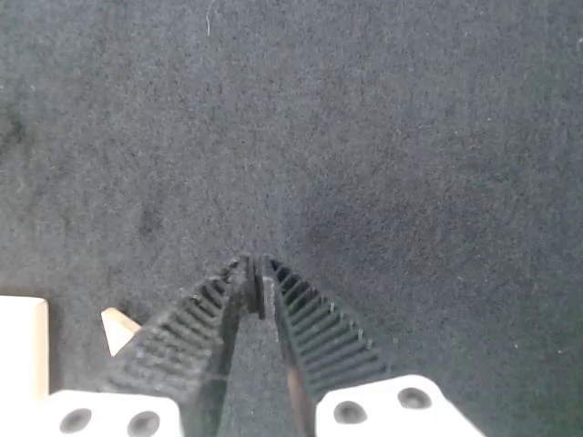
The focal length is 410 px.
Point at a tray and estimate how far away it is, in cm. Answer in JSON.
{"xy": [22, 346], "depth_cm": 14.7}
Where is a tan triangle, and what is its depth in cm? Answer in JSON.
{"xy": [117, 327], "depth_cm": 14.3}
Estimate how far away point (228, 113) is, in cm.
14.4
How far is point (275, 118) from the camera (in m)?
0.144
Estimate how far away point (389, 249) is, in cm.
14.6
